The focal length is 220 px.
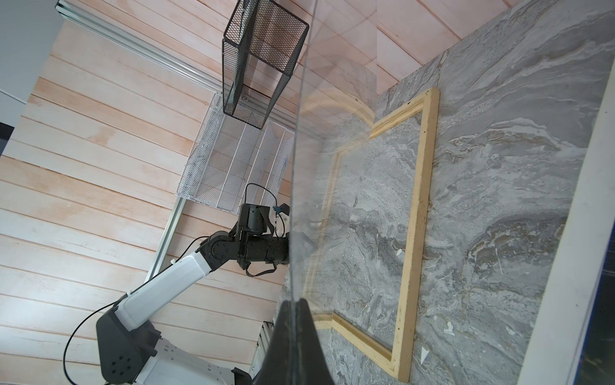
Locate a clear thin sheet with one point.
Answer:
(332, 186)

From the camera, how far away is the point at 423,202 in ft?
1.125

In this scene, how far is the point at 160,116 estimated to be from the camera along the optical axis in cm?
75.9

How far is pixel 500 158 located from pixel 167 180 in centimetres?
85.6

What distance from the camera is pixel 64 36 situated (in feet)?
2.238

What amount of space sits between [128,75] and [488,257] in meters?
1.020

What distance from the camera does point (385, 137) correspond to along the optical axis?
502 millimetres

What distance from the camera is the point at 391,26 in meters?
0.413

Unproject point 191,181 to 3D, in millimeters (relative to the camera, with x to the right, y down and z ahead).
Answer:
(-321, -21, 686)

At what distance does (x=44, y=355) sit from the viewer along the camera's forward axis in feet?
2.091

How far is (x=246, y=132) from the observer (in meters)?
0.714

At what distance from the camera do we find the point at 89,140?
2.290ft

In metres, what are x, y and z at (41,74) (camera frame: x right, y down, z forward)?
(-0.778, -0.334, 0.664)

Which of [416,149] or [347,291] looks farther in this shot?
[347,291]

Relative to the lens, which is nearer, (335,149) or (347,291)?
(335,149)

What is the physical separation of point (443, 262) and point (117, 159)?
0.917m

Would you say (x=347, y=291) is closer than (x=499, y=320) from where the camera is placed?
No

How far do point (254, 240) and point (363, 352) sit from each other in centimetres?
28.4
